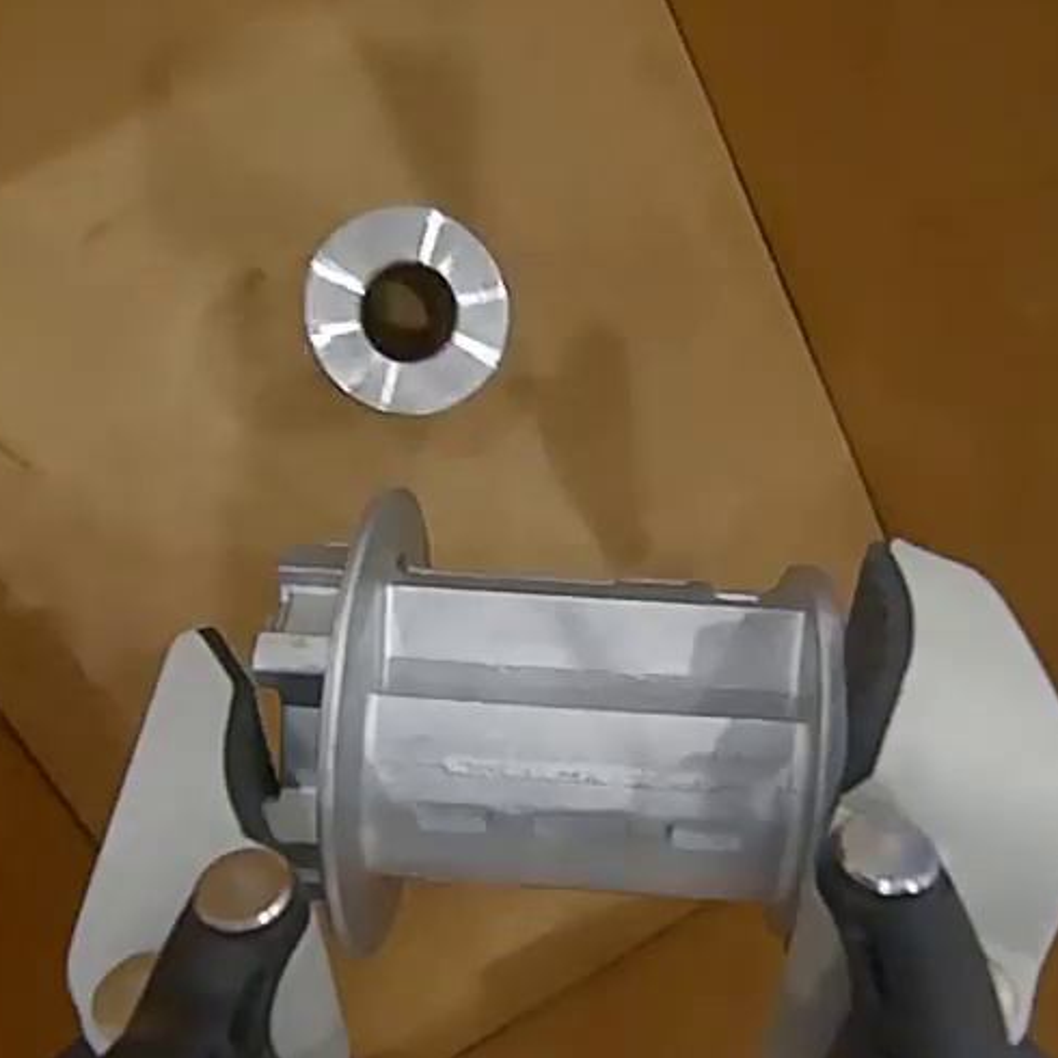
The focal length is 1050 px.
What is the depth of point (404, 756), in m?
0.112
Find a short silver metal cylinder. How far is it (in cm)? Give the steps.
Location: (532, 733)
Opposite edges: (283, 730), (842, 675)
Size in the image = sqrt((842 - 283)**2 + (730 - 675)**2) = 562 px
True size ~ 5.9 cm
Distance from the camera = focal length * true size / size in the image = 1050 * 5.9 / 562 = 11.0 cm
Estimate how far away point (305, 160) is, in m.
0.238
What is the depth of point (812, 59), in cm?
20.2
